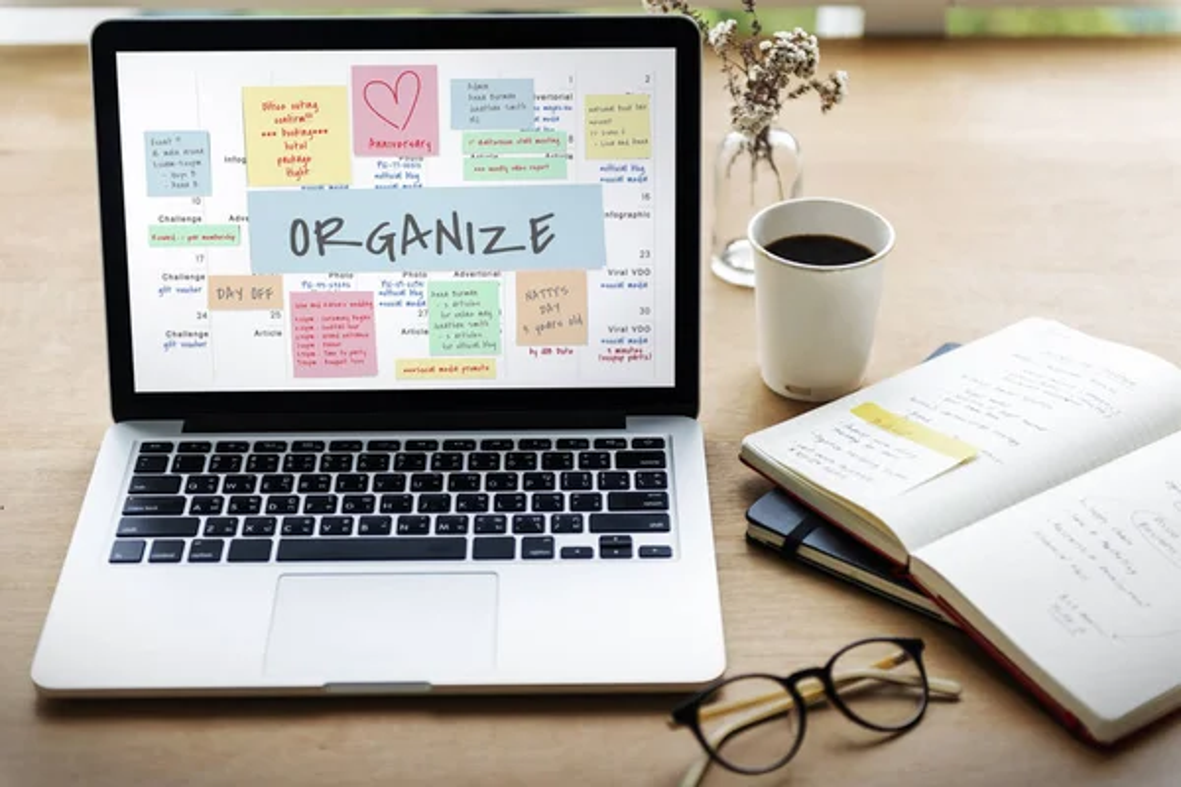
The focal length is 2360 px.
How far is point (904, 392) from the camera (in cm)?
124.7
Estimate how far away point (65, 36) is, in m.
1.723
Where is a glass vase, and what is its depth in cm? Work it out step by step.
Location: (748, 193)
Edge pixels: (721, 278), (772, 128)
Span in pixels = √((772 - 721)² + (278 - 128)²) = 158 px
Real span ≈ 9.4 cm
Distance = focal length · real span / span in pixels = 2360 · 9.4 / 158 = 140.4 cm
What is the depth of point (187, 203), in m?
1.216
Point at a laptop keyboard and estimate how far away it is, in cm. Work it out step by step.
Location: (398, 500)
Edge pixels: (123, 504), (666, 496)
Span in pixels = √((666 - 123)² + (504 - 496)²) = 543 px
Real span ≈ 27.2 cm
Distance = focal length · real span / span in pixels = 2360 · 27.2 / 543 = 118.2 cm
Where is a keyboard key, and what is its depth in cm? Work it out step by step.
Location: (374, 549)
Edge pixels: (280, 549), (465, 547)
Span in pixels = √((465 - 280)² + (549 - 547)²) = 185 px
Real span ≈ 9.1 cm
Distance = focal length · real span / span in pixels = 2360 · 9.1 / 185 = 116.1 cm
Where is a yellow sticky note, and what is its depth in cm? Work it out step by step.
Location: (914, 431)
Edge pixels: (853, 408), (975, 455)
Span in pixels = √((975 - 853)² + (455 - 408)²) = 131 px
Real span ≈ 6.7 cm
Distance = focal length · real span / span in pixels = 2360 · 6.7 / 131 = 120.7 cm
